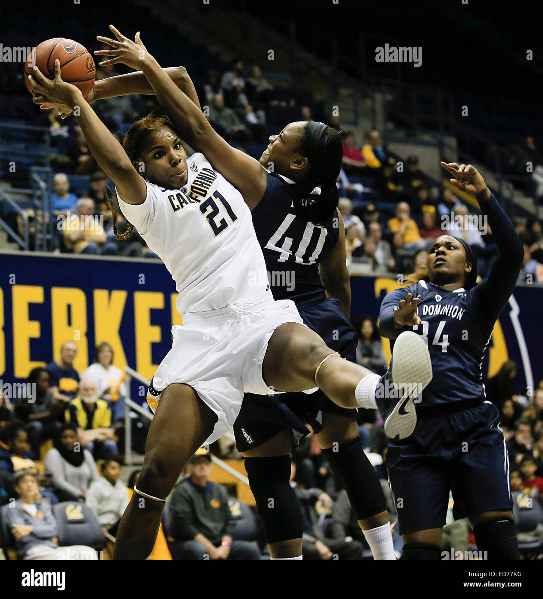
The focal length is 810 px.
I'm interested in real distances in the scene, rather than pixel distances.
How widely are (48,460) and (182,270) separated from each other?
4.18 m

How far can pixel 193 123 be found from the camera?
3.62 metres

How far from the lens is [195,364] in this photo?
3.44 meters

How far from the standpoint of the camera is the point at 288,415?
3.97m

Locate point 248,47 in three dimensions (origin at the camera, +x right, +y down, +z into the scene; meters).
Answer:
(-0.43, -4.85, 15.53)

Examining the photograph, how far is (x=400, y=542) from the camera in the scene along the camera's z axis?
7660mm

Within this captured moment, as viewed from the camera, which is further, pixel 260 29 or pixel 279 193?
pixel 260 29

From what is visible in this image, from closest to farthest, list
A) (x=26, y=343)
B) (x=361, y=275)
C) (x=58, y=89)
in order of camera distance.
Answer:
(x=58, y=89) → (x=26, y=343) → (x=361, y=275)

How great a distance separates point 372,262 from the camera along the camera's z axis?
10.4 metres

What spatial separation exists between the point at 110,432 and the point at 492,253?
6.75 m

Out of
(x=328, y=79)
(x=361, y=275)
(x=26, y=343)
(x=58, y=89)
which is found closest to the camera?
(x=58, y=89)

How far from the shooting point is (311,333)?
135 inches

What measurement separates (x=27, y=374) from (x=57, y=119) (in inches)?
153

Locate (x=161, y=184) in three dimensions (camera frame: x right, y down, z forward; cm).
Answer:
(-50, -52, 368)

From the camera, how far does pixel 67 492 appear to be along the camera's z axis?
279 inches

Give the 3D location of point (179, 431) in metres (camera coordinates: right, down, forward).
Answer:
(-0.38, 0.54, 3.30)

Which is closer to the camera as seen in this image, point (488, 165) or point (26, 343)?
point (26, 343)

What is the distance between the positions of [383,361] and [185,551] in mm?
3496

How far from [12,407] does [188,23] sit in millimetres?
9827

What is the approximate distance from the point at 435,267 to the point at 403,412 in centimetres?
151

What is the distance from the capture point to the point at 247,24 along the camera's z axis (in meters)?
15.6

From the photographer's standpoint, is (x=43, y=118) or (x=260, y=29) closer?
(x=43, y=118)

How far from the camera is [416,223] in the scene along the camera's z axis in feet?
38.3
